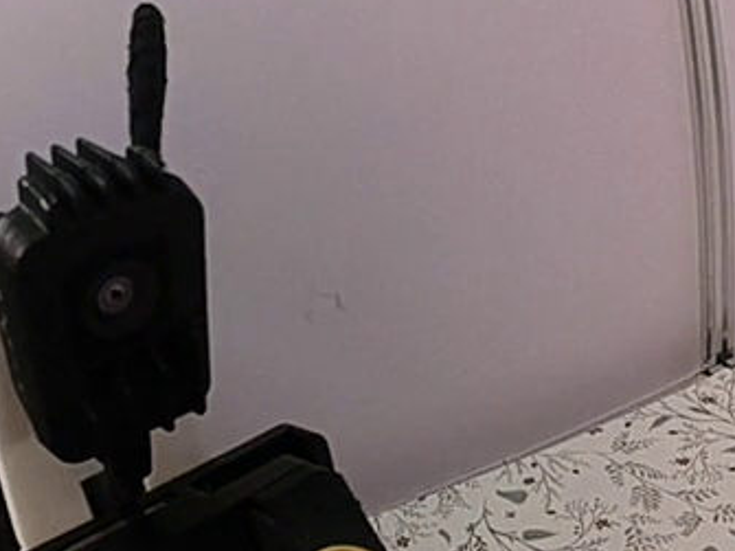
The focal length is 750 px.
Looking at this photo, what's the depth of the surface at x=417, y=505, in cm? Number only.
70.1
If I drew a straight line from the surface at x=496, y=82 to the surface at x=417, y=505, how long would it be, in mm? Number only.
408
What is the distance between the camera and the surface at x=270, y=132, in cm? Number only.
62.2
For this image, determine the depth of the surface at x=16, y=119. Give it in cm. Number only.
54.8
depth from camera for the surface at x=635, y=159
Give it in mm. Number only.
747
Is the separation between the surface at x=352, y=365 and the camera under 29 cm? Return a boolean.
false
